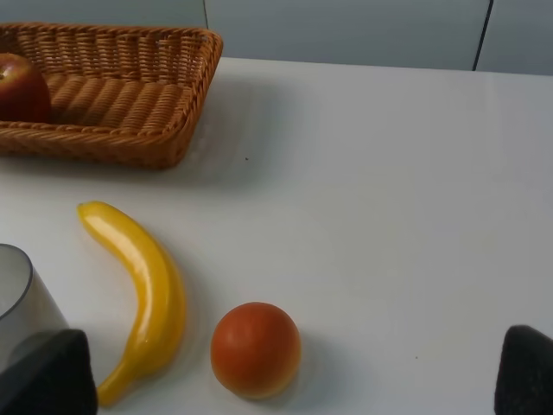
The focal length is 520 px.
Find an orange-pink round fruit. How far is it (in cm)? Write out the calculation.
Location: (255, 348)
Opposite edges: (211, 351), (300, 351)
Size in the image = 300 - 211 = 89 px
Physical size ≈ 5.9 cm
Distance from the camera = focal length × physical size / size in the image = 520 × 5.9 / 89 = 34.5 cm
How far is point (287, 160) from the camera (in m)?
0.54
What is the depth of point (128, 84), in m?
0.61
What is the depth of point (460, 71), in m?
0.63
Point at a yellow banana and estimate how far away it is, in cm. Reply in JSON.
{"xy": [146, 293], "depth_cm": 39.0}
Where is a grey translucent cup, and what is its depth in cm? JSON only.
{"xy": [22, 299], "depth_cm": 32.0}
